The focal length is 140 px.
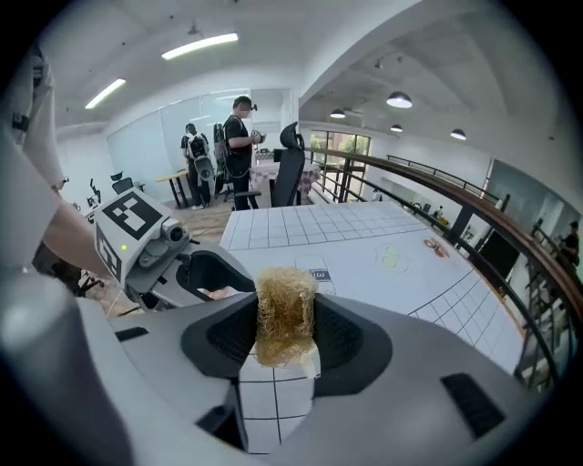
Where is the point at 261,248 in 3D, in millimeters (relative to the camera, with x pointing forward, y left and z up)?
(464, 95, -64)

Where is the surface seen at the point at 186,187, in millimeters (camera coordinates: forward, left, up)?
(2901, 2586, 1063)

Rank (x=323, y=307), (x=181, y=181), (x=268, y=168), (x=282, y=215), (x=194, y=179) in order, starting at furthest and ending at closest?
(x=181, y=181)
(x=194, y=179)
(x=268, y=168)
(x=282, y=215)
(x=323, y=307)

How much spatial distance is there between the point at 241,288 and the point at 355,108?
20.157ft

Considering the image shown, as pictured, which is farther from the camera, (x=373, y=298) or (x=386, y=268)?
(x=386, y=268)

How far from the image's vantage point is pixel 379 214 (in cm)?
65.3

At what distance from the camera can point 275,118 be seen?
2892 mm

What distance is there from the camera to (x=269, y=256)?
43.3cm

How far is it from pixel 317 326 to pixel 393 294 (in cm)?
35.3

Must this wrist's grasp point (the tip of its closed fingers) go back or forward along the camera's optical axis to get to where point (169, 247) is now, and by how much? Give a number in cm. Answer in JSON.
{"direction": "forward", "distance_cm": 3.0}

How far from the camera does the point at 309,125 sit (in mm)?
4577

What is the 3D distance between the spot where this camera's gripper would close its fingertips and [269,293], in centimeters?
2.2

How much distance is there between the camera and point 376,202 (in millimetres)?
783

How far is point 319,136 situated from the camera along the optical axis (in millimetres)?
5008

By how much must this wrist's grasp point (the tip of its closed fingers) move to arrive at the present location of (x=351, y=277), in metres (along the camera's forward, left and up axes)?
(0.251, -0.180, -0.082)

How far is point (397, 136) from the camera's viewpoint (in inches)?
181.75

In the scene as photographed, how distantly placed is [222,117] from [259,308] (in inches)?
150.71

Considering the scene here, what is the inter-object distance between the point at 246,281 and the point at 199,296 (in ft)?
0.222

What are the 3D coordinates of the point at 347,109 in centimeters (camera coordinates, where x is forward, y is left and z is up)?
(380.4, -208.5, 431.4)

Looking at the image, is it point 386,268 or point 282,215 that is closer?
point 386,268

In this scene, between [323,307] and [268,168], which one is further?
[268,168]

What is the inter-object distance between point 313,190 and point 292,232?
236.7 cm

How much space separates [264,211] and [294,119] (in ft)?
10.829

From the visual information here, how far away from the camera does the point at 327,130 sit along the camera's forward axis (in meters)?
4.735

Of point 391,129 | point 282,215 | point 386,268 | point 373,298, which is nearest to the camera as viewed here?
point 373,298

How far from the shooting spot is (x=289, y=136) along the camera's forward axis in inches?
32.60

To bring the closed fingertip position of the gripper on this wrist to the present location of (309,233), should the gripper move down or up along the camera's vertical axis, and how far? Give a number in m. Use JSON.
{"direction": "up", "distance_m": 0.037}
